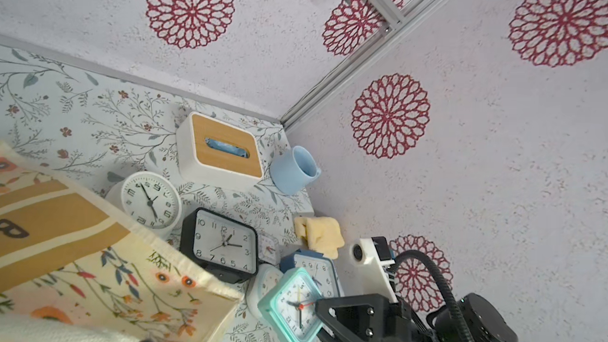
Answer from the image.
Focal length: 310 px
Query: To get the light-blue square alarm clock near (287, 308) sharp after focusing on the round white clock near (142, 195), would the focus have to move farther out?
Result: no
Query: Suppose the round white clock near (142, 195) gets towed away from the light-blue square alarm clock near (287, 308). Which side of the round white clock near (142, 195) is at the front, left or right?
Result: left
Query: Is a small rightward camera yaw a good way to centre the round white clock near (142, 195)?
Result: no
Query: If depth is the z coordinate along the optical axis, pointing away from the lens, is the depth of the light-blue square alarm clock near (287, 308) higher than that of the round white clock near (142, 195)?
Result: no
